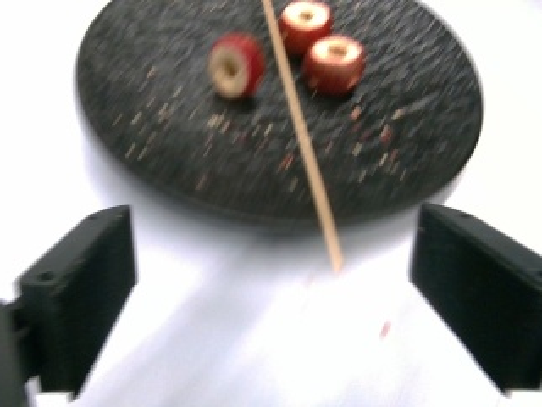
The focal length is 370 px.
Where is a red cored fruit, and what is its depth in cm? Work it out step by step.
Position in the image: (236, 60)
Opposite edges: (236, 33), (236, 97)
Span in pixels = 97 − 33 = 64 px
Actual span ≈ 3.0 cm
Depth = focal length × actual span / span in pixels = 370 × 3.0 / 64 = 17.3 cm
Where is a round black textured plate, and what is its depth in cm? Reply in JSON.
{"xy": [209, 148], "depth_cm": 17.1}
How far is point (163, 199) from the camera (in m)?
0.171
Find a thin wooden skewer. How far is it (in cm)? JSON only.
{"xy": [314, 173], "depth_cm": 16.6}
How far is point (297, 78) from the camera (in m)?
0.204
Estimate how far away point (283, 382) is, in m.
0.134
